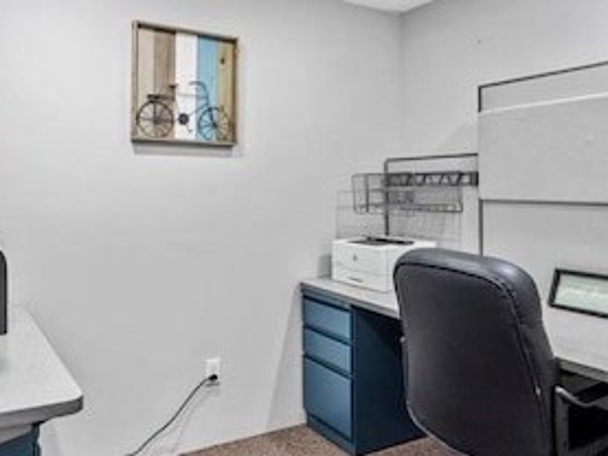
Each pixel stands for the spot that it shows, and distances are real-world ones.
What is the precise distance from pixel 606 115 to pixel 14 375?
221 cm

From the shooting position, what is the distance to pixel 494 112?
2624mm

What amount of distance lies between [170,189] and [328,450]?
1.43 metres

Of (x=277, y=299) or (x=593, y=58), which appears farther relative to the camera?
(x=277, y=299)

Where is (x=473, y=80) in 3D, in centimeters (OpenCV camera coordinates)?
(84, -76, 289)

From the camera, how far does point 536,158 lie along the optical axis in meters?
2.48

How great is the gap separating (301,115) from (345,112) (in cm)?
29

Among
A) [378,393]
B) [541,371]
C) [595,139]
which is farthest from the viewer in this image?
[378,393]

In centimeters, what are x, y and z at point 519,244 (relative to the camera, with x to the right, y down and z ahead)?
(95, 6, 264)

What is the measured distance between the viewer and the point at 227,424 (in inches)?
109

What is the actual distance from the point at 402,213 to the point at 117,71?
5.71 feet

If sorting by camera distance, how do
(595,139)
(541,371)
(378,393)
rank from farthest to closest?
1. (378,393)
2. (595,139)
3. (541,371)

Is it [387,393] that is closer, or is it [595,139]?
[595,139]

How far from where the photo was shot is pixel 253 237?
2.79m

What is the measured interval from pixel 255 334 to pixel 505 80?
5.60ft

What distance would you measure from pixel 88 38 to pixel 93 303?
1128mm

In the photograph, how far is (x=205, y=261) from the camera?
8.68 feet

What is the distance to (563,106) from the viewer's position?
2.37 metres

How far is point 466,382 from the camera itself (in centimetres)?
183

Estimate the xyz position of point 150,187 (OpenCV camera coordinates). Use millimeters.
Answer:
(-703, -190, 2467)

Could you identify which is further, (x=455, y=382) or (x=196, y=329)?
(x=196, y=329)

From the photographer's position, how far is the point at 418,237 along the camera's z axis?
3180 millimetres

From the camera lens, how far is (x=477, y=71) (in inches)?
113
